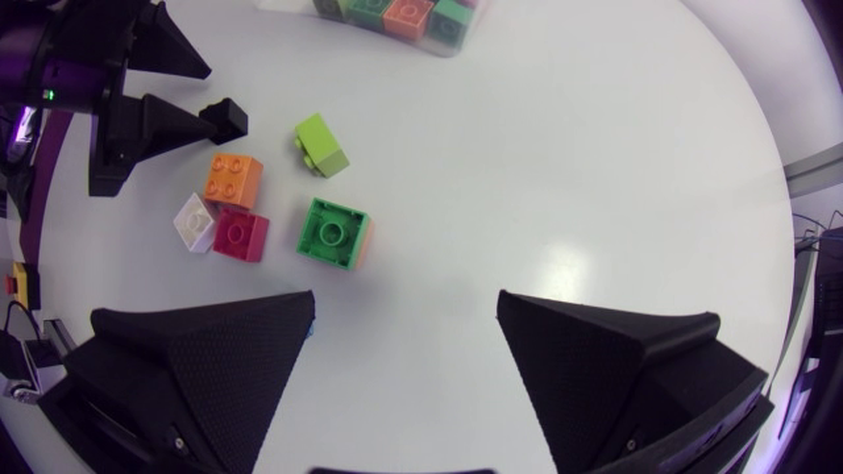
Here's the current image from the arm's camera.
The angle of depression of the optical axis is 85 deg.
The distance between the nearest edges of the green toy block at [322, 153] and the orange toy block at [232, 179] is 27 millimeters.
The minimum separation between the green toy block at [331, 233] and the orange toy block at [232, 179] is 44 millimeters.
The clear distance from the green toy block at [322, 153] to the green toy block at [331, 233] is 21 millimeters.
